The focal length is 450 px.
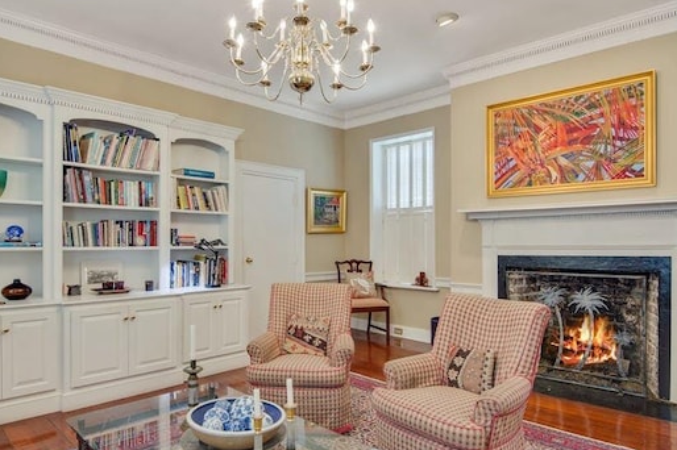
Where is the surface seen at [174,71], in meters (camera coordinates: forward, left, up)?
(4.43, 1.58, 1.48)

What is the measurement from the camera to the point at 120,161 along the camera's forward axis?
3.87 metres

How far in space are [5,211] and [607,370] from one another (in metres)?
5.01

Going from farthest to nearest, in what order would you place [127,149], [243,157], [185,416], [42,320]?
[243,157] > [127,149] > [42,320] > [185,416]

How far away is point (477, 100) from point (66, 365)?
14.0 feet

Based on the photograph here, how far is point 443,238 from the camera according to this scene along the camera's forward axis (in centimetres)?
531

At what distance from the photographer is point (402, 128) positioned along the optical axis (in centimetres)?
571

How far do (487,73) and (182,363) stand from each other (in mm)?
3935

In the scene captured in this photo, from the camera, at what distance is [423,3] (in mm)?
3407

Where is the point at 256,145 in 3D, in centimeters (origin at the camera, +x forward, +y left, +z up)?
(521, 94, 90)

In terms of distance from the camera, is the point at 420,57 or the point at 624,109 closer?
the point at 624,109

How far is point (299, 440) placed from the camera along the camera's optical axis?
1.88 m

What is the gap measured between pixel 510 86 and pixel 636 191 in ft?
4.77

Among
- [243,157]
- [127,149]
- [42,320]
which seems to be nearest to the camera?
[42,320]

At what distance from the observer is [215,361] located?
4.16 metres

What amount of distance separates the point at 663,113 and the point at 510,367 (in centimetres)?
253

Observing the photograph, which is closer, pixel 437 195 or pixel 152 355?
pixel 152 355

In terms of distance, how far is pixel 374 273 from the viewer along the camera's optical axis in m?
6.01

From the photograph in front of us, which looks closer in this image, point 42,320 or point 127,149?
point 42,320

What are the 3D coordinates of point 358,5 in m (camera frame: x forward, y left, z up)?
(3.41, -0.15, 1.60)

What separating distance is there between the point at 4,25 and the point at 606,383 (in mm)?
5523

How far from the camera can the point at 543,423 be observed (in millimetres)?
3092

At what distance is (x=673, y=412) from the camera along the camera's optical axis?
3.24m
